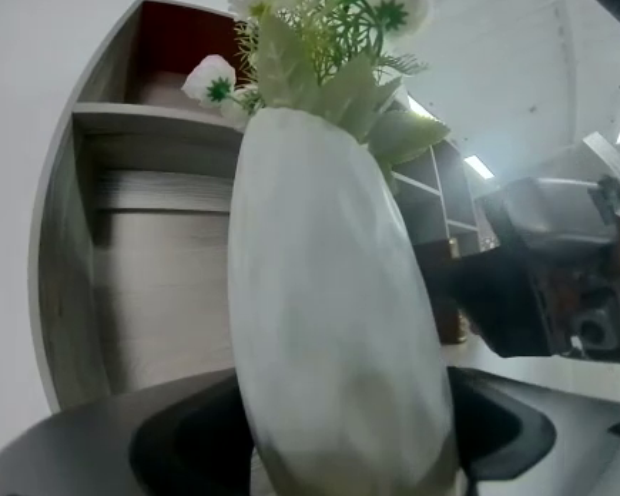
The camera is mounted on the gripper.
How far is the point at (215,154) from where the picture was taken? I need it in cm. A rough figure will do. 27
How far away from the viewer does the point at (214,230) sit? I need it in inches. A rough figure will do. 12
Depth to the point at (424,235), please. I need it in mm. 464
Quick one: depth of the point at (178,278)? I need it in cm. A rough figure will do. 28
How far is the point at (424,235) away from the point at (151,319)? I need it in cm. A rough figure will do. 54
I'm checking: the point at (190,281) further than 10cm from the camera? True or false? true
